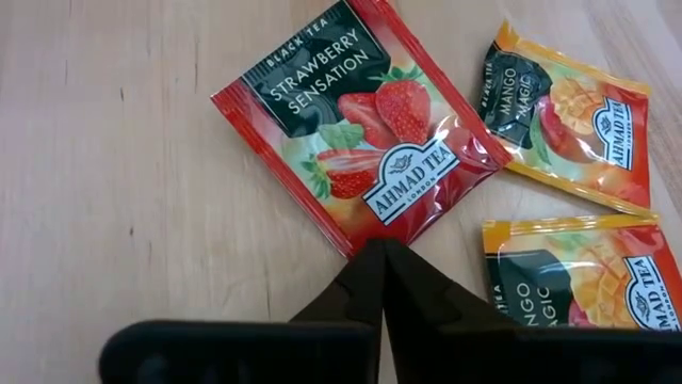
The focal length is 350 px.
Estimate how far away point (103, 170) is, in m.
0.099
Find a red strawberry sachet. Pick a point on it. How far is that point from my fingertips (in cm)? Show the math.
Where the fingertips would meet: at (376, 255), depth ≈ 11.0 cm
Red strawberry sachet: at (358, 123), depth ≈ 11.0 cm
Ahead = object depth - fingertip depth = 11.0 - 11.0 = 0.0 cm
Right of the fingertips ≈ -0.6 cm
Down from the fingertips ≈ -4.2 cm
Distance = sqrt(ahead^2 + right^2 + down^2) = sqrt(0.0^2 + (-0.6)^2 + (-4.2)^2) = 4.2 cm
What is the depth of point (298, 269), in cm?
10.0
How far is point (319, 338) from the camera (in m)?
0.035
